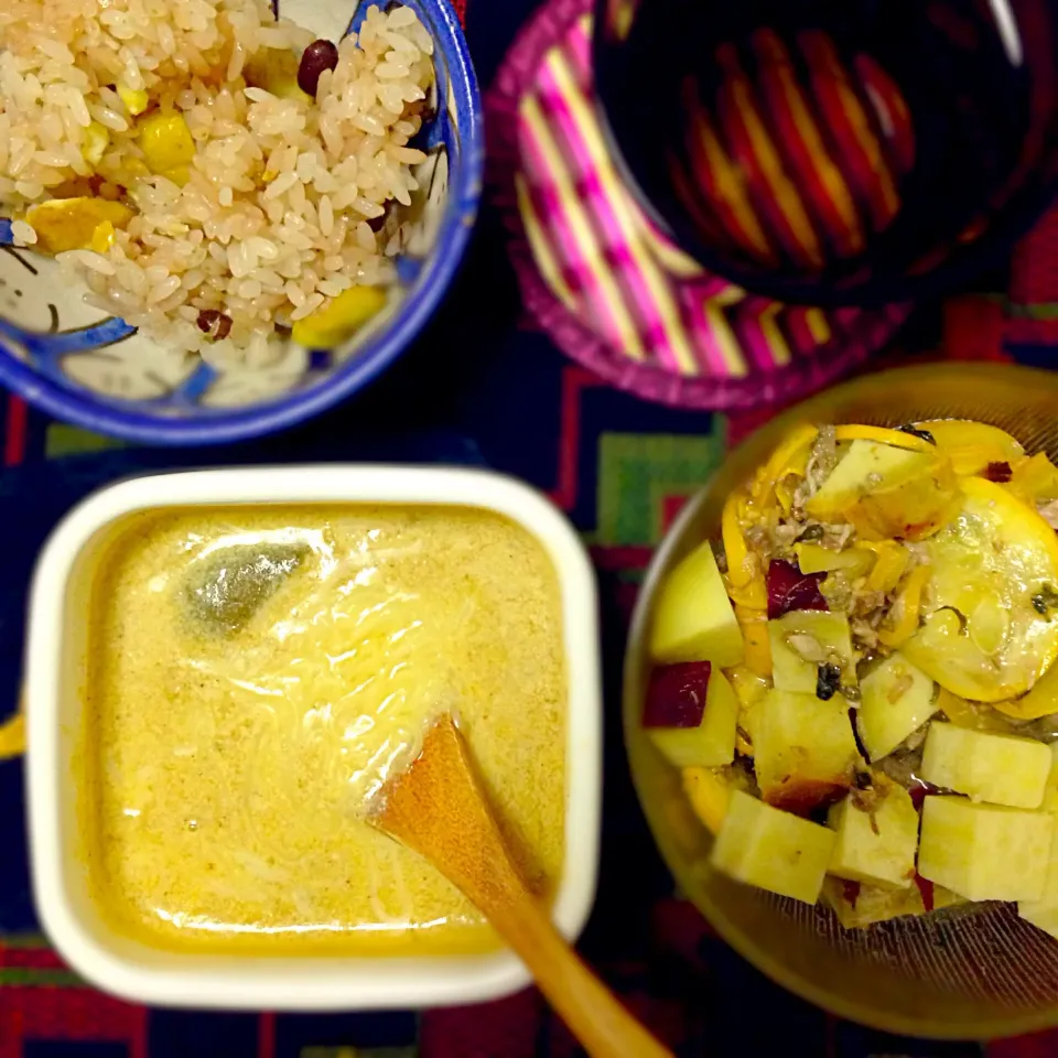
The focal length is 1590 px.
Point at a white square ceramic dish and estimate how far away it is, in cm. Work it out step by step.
Location: (66, 725)
Edge pixels: (35, 862), (595, 606)
Size in pixels = sqrt((595 - 35)**2 + (862 - 606)**2) = 616 px
True size ~ 13.5 cm
Depth = focal length * true size / size in pixels = 1590 * 13.5 / 616 = 34.8 cm
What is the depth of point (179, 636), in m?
0.372
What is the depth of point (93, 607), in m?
0.367
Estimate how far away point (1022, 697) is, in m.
0.338
